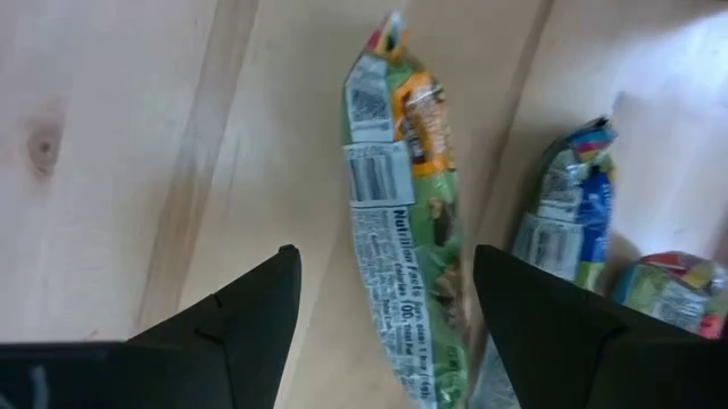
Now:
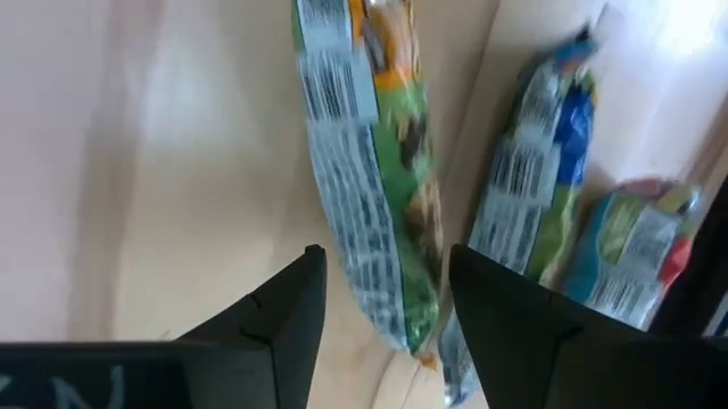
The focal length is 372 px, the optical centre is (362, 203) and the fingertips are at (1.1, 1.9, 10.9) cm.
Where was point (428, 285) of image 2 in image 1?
[457, 352]
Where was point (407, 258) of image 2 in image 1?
[438, 325]
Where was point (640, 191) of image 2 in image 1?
[665, 264]
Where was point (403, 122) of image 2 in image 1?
[436, 203]
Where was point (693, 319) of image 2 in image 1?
out of view
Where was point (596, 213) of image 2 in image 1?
[621, 284]
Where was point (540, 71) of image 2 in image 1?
[561, 154]
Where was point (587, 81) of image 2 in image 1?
[606, 164]
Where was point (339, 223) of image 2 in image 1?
[375, 289]
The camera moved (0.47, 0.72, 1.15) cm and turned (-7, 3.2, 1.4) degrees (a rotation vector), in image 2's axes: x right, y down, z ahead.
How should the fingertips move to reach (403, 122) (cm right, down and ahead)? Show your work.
In image 1: (436, 203)
Lens distortion: small
Without the rotation = (436, 203) rotated by (7, -3.2, -1.4) degrees = (415, 156)
Disparity in y = 156 − 122 = 34 px
Pixels from centre = 156 − 203 = -47 px
Depth = (focal length × move down − pixels from centre × move ahead) ÷ disparity = (372 × 0.72 − (-47) × 1.15) ÷ 34 = (267.84 − (-54.05)) ÷ 34 = 321.89 ÷ 34 = 9.5 cm
Right of the camera = (x − centre x) × depth ÷ focal length = (403 − 362) × 9.5 ÷ 372 = 1.0 cm
Down from the camera = (y − centre y) × depth ÷ focal length = (122 − 203) × 9.5 ÷ 372 = -2.1 cm
From the fingertips = (right, down, depth) − fingertips = (1.0, -2.1, 9.5) − (1.1, 1.9, 10.9) = (-0.1, -4.0, -1.4) cm
Between the fingers? no
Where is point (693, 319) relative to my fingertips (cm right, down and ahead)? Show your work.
In image 1: out of view, so can't triangulate
Depth ≈ 16.6 cm
Right of the camera ≈ 15.0 cm
Down from the camera ≈ 5.3 cm
From the fingertips = (right, down, depth) − fingertips = (15.0, 5.3, 16.6) − (1.1, 1.9, 10.9) = (13.9, 3.4, 5.7) cm
Between the fingers? no
